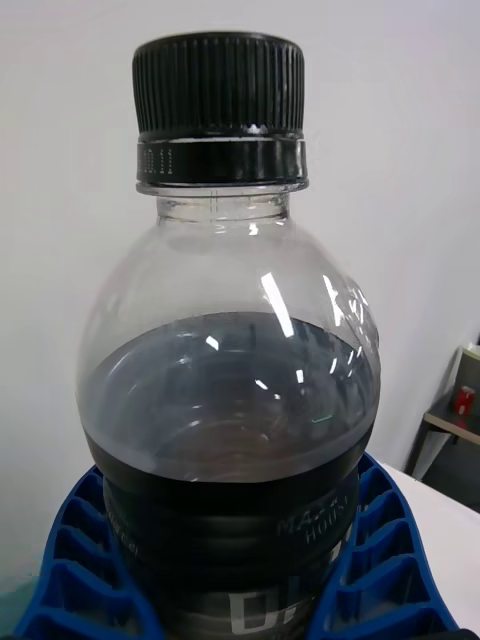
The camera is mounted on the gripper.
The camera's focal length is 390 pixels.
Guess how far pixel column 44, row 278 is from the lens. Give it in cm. 21.1
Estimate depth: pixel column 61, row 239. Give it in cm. 21.2
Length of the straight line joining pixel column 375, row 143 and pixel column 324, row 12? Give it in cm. 16.4
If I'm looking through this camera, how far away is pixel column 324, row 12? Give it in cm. 32.0
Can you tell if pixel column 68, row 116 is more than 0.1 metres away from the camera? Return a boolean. true
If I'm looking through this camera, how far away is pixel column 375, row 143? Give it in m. 0.450
